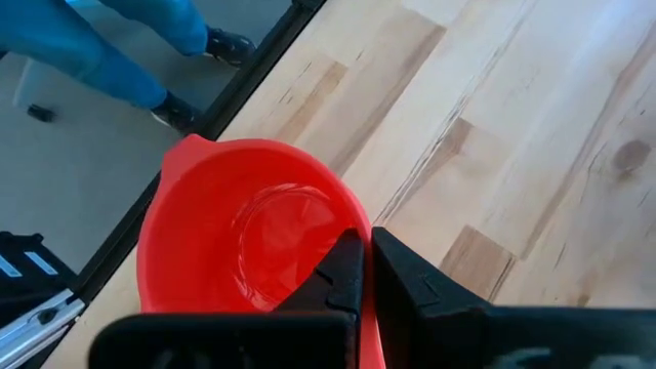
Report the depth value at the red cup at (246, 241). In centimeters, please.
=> 14.0 cm
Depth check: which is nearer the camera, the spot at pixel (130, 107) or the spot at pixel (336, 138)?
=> the spot at pixel (336, 138)
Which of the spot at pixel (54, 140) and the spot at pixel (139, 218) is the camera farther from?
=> the spot at pixel (54, 140)
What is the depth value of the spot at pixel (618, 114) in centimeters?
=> 23.2 cm
